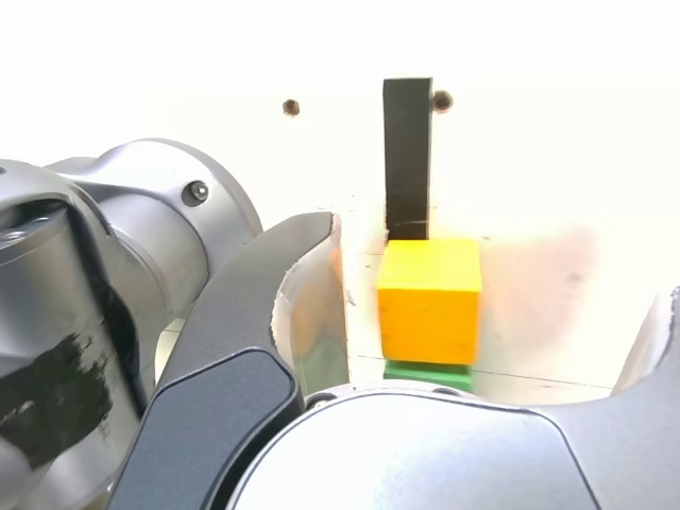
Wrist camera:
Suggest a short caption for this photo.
Robot gripper over coloured blocks

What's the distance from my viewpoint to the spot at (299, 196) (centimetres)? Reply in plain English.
Close to 20 cm.

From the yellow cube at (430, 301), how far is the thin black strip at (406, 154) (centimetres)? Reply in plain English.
It's about 6 cm.

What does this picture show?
A grey robot gripper is positioned around a yellow-orange cube, with a green block and a black bar next to it on a pale surface.

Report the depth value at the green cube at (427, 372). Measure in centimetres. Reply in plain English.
Around 19 cm.

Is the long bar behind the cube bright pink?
No, the long bar is black.

